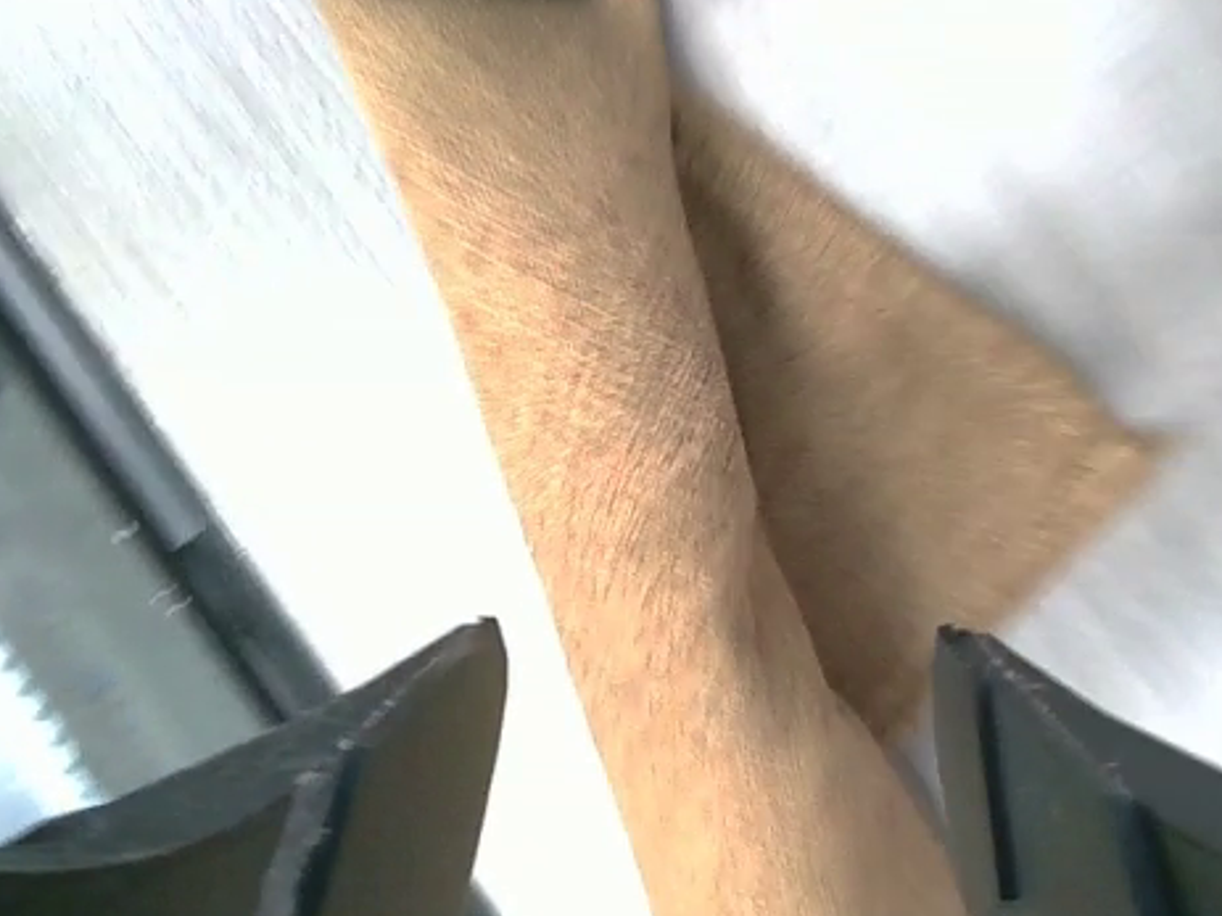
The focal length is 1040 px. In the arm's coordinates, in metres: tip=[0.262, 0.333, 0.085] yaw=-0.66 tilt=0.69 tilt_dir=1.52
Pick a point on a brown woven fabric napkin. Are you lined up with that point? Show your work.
Brown woven fabric napkin: pixel (782, 458)
Spot straight below the gripper: (872, 518)
Offset right in the image ~ -0.019 m
Offset up in the image ~ 0.010 m
Image right, in the arm's axes = (cos(yaw), sin(yaw)) = (cos(-0.66), sin(-0.66)) = (0.790, -0.613)
Image up, in the arm's axes = (-sin(yaw), cos(yaw)) = (0.613, 0.790)
Move = offset right * image right + offset up * image up = -0.019 * (0.790, -0.613) + 0.010 * (0.613, 0.790) = (-0.009, 0.020) m
New position = tip + move = (0.262, 0.333) + (-0.009, 0.020) = (0.253, 0.353) m
Length of the move = sqrt((-0.009)**2 + 0.020**2) = 0.022 m
Lined up (within 0.02 m)? 0.022 >= 0.02, so no
